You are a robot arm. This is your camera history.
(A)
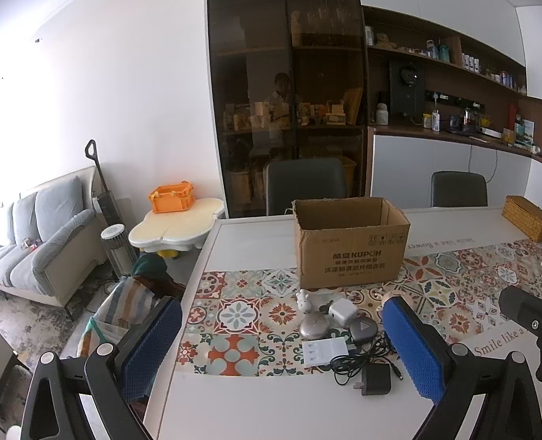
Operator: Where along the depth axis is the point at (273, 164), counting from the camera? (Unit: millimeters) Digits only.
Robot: 1098
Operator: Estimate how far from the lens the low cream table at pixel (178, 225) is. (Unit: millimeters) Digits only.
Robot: 1401
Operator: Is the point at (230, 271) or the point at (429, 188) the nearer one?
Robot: point at (230, 271)
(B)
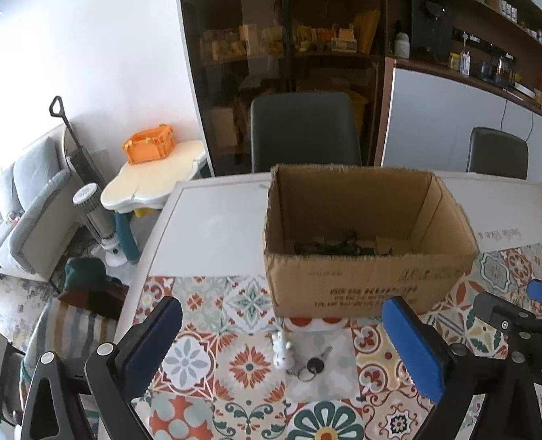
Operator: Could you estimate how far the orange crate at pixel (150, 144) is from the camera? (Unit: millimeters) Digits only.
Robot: 1220
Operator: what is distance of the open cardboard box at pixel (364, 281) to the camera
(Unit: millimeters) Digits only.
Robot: 228
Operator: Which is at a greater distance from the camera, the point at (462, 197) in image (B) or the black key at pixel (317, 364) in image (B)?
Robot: point at (462, 197) in image (B)
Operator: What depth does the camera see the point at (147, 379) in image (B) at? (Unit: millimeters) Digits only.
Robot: 67
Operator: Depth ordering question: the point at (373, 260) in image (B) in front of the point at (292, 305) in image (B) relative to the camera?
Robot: Yes
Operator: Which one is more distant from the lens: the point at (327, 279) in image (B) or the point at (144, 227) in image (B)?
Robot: point at (144, 227) in image (B)
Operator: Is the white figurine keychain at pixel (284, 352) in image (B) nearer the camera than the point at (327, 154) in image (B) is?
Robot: Yes
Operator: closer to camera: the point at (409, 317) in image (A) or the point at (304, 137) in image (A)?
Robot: point at (409, 317) in image (A)
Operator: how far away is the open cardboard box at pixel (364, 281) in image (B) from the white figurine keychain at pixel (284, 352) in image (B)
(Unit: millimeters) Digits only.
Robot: 129
